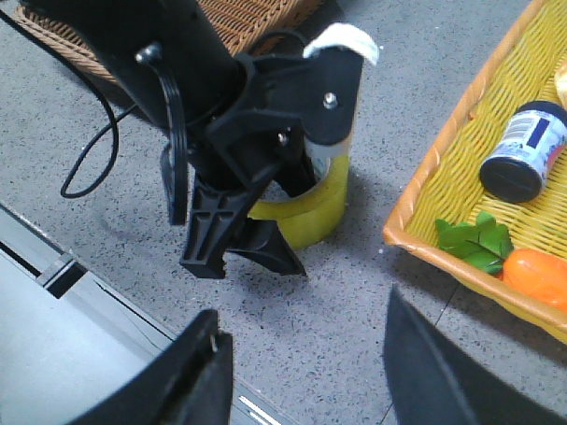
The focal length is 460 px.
What lateral offset do the fingertips have to make up to be aligned with the toy carrot @ 538,275 in inches?
5.9 in right

Along the approach direction, how far is the yellow basket @ 557,223 past the fingertips in inches?
9.4 in

The yellow tape roll @ 308,217: how far in front of the fingers, along the direction the hand points in inches?
8.6 in

By how much, and which way, is the yellow tape roll @ 308,217 off to the side of the gripper in inches?
0.2 in right

What lateral offset separates the yellow basket @ 557,223 from the gripper's fingertips in inches?
7.8 in right

